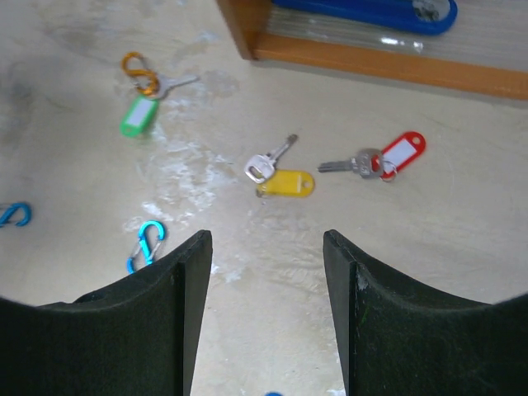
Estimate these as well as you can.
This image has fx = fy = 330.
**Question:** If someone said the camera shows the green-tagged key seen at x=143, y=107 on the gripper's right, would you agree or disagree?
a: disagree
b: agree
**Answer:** a

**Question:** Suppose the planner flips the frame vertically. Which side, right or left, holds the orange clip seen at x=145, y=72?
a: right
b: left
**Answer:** b

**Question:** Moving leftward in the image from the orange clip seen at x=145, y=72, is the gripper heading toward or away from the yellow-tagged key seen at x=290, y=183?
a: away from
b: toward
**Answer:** a

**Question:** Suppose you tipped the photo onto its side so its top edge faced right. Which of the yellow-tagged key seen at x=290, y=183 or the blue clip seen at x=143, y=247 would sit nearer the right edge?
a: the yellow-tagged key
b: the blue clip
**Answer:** a

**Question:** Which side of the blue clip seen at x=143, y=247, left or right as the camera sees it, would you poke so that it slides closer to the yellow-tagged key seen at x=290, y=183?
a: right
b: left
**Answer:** b

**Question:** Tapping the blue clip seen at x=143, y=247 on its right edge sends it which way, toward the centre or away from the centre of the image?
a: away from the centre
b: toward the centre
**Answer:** a

